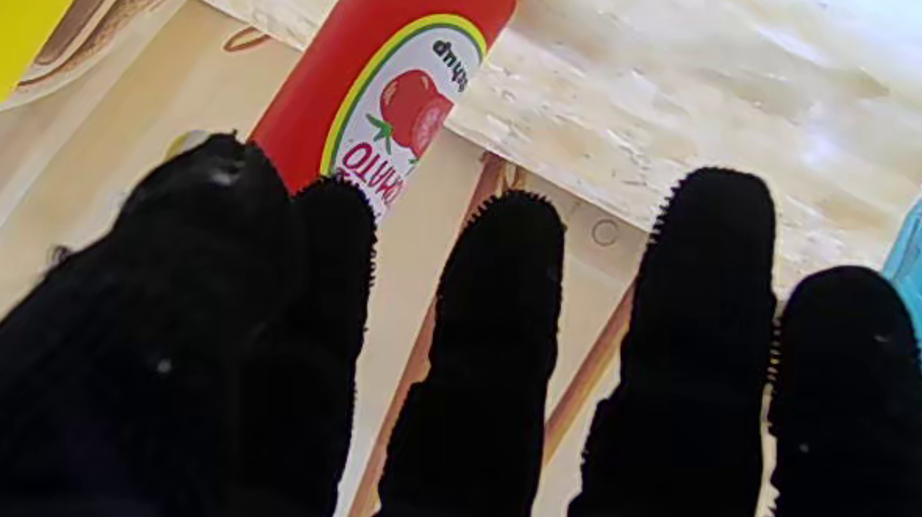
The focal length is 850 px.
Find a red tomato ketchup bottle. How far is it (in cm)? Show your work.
Location: (422, 13)
Endpoints: (324, 27), (451, 109)
Size in pixels = sqrt((451 - 324)**2 + (109 - 27)**2) = 151 px
Actual size ~ 4.3 cm
Depth = focal length * actual size / size in pixels = 850 * 4.3 / 151 = 24.2 cm
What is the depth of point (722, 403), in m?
0.115
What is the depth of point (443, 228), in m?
0.482
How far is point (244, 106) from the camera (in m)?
0.510
